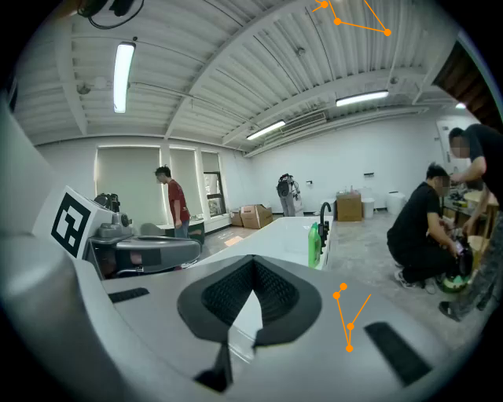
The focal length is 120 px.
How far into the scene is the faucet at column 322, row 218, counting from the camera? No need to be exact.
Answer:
0.7 m
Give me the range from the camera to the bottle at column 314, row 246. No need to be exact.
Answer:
0.5 m
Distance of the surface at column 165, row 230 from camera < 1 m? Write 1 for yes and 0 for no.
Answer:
0
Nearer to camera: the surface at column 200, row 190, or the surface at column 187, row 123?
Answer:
The surface at column 187, row 123
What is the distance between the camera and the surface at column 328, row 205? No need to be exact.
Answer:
0.8 m
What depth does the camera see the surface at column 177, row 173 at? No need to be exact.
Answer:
2.7 m
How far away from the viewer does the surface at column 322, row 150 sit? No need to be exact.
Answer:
3.0 m
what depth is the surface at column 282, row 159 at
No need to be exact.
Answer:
3.8 m
